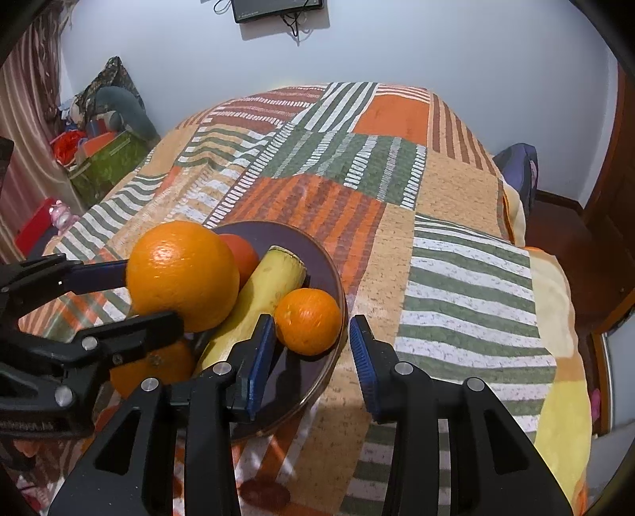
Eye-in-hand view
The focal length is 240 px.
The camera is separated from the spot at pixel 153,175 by 37.9 cm.
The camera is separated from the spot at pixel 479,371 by 11.5 cm.
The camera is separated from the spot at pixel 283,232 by 20.9 cm.
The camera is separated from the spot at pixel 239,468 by 10.3 cm.
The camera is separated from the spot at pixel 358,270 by 18.8 cm.
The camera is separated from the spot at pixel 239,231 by 22.3 cm.
